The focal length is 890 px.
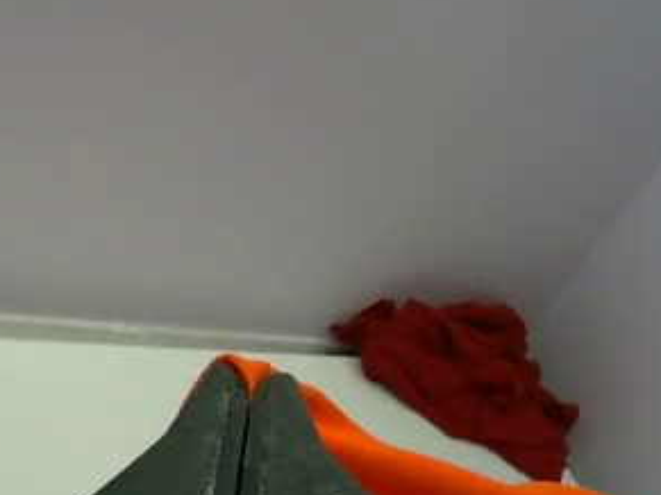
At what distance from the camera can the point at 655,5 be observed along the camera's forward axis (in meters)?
0.891

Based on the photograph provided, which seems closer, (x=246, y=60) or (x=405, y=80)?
(x=246, y=60)

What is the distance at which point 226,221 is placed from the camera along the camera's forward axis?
2.860 ft

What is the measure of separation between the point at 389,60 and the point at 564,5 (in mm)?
178

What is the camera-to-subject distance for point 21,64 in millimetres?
688

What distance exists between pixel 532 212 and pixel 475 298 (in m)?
0.137

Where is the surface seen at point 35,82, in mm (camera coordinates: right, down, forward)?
(-235, -130, 702)

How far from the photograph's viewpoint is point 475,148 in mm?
931

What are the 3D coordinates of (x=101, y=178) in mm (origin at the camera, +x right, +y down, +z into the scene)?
(-204, -61, 785)

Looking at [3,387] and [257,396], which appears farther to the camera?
[3,387]

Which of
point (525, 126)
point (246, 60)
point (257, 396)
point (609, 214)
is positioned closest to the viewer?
point (257, 396)

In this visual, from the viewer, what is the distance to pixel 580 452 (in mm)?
1095

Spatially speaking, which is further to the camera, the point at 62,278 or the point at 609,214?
the point at 609,214

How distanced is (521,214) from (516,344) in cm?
18.0

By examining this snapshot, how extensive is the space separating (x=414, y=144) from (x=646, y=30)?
25.9 cm

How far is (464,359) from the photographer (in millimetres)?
1022

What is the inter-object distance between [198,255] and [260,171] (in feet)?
0.363

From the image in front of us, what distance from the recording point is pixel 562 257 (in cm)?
110.9

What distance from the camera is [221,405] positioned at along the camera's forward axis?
12.0 cm

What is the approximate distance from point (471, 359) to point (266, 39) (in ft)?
1.502

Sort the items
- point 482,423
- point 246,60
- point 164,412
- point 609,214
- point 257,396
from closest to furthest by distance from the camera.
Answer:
1. point 257,396
2. point 246,60
3. point 164,412
4. point 482,423
5. point 609,214

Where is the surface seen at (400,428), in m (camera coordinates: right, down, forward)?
(0.076, 0.197, 0.964)

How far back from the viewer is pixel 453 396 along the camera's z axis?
101.1cm
